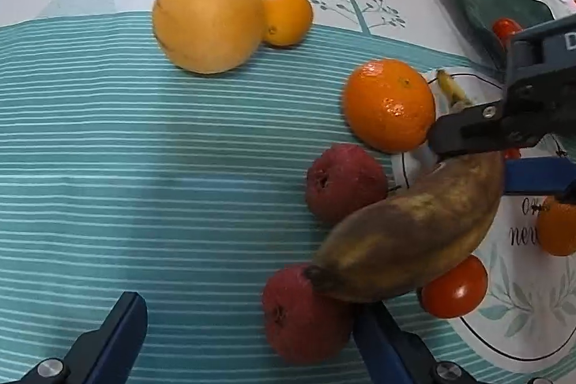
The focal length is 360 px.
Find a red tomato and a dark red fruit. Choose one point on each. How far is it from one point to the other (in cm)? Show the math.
Red tomato: pixel (456, 291), depth ≈ 12.0 cm
Dark red fruit: pixel (345, 179), depth ≈ 12.9 cm
Offset in the image plane ≈ 6.4 cm
Depth offset = 12.9 − 12.0 = 0.9 cm
Distance = √(offset in the image plane² + depth offset²) = √(6.4² + 0.9²) = 6.5 cm
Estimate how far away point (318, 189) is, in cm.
13.6
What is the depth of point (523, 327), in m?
0.14
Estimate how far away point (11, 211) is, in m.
0.13
